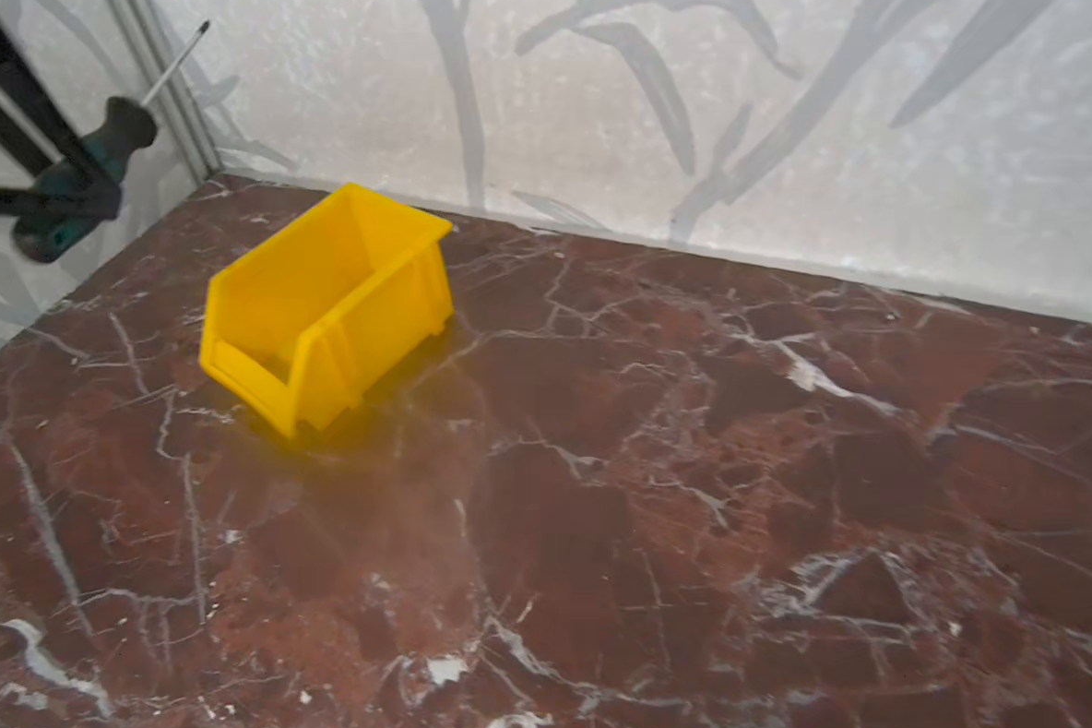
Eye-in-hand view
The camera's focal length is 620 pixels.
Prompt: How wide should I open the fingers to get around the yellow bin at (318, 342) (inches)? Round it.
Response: about 5in

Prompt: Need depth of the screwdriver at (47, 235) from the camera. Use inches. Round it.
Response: about 10in

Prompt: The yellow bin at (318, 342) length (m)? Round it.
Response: about 0.20m

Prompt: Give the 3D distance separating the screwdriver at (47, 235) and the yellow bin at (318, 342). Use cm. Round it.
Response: about 17cm

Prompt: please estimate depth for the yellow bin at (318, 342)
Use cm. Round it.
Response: about 40cm

